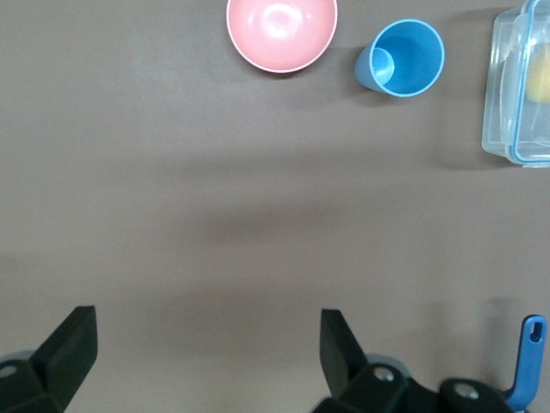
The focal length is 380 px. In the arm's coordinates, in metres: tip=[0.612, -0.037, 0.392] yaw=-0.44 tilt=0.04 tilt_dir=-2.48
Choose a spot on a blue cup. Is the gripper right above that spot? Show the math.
Blue cup: pixel (404, 58)
Spot straight below the gripper: (232, 177)
Gap right in the picture: about 0.224 m
Gap up in the picture: about 0.160 m
Picture right, in the arm's axes = (cos(yaw), sin(yaw)) = (cos(-0.44), sin(-0.44)) = (0.905, -0.426)
Picture up, in the arm's axes = (-sin(yaw), cos(yaw)) = (0.426, 0.905)
Move = gap right * picture right + gap up * picture up = 0.224 * (0.905, -0.426) + 0.160 * (0.426, 0.905) = (0.271, 0.049) m
Target = tip + move = (0.612, -0.037) + (0.271, 0.049) = (0.883, 0.012) m
Length of the move = sqrt(0.271^2 + 0.049^2) = 0.275 m
Lined up (within 0.02 m)? 0.275 >= 0.02, so no
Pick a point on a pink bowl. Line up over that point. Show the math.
Pink bowl: pixel (280, 12)
Spot straight below the gripper: (232, 177)
Gap right in the picture: about 0.066 m
Gap up in the picture: about 0.222 m
Picture right, in the arm's axes = (cos(yaw), sin(yaw)) = (cos(-0.44), sin(-0.44)) = (0.905, -0.426)
Picture up, in the arm's axes = (-sin(yaw), cos(yaw)) = (0.426, 0.905)
Move = gap right * picture right + gap up * picture up = 0.066 * (0.905, -0.426) + 0.222 * (0.426, 0.905) = (0.154, 0.173) m
Target = tip + move = (0.612, -0.037) + (0.154, 0.173) = (0.766, 0.136) m
Length of the move = sqrt(0.154^2 + 0.173^2) = 0.232 m
Lined up to begin with (within 0.02 m)? 0.232 >= 0.02, so no
